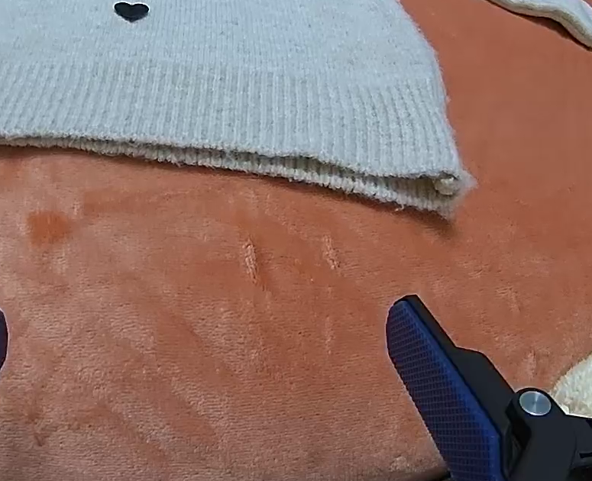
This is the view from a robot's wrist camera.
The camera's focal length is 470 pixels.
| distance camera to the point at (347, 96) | 22.5cm |
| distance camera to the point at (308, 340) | 16.4cm |
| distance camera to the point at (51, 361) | 13.5cm |
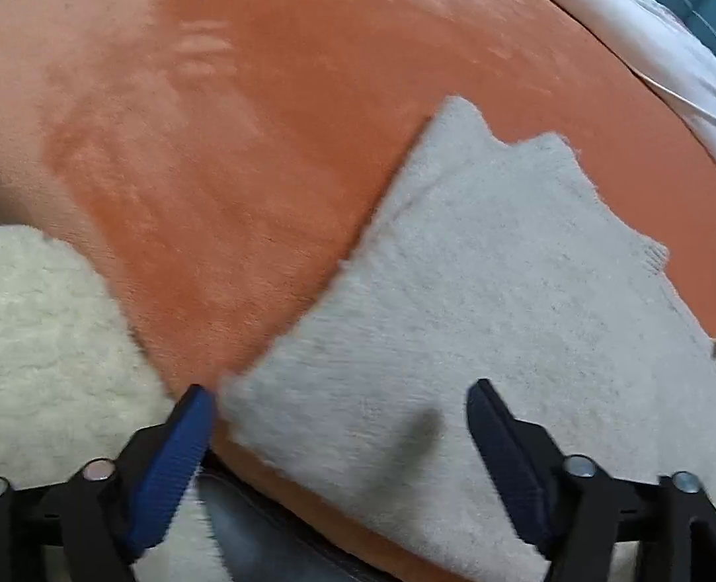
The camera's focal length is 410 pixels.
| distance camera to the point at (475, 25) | 36.1cm |
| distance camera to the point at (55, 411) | 9.1cm |
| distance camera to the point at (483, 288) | 16.9cm |
